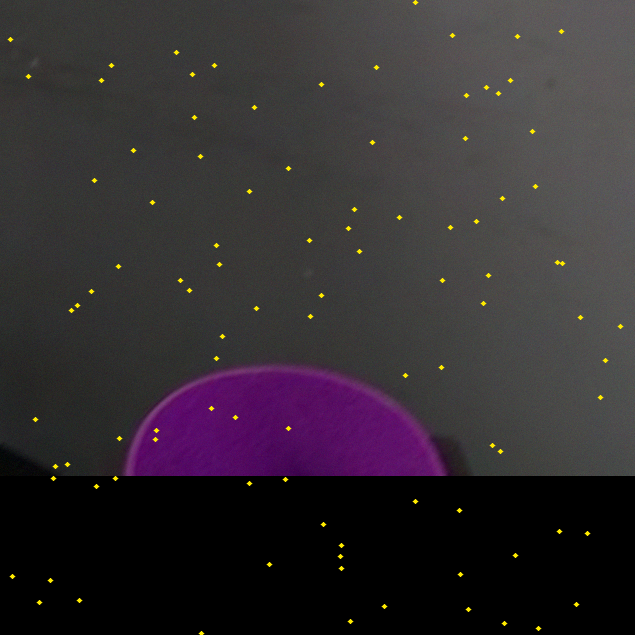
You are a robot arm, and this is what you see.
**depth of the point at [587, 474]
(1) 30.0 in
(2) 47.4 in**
(1)

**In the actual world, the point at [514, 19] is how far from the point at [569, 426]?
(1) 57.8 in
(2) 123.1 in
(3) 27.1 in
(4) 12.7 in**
(4)

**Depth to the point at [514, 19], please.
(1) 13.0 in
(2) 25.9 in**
(2)

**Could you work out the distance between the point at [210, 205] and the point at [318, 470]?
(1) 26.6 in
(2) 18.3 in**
(1)

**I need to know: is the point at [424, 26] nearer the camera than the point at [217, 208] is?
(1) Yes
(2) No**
(1)

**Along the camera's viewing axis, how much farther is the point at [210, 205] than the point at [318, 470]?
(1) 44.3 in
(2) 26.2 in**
(2)

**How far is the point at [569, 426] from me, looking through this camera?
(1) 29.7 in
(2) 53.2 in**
(1)

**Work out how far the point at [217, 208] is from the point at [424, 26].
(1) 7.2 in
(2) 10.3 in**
(2)

